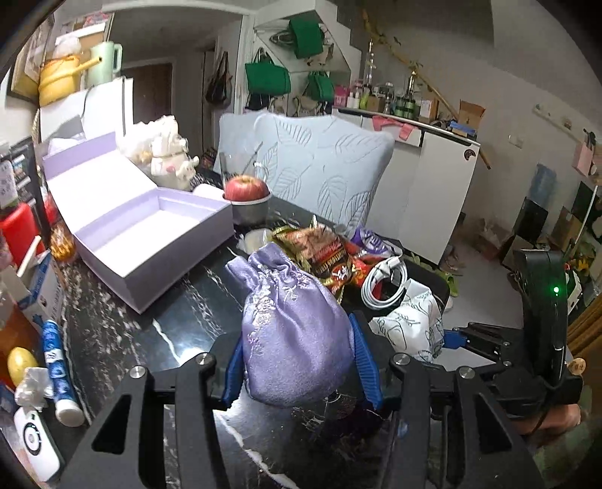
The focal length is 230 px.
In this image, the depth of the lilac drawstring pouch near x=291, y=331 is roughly 9 cm.
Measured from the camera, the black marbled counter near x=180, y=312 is 24 cm away.
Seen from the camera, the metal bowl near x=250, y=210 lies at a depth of 39 cm.
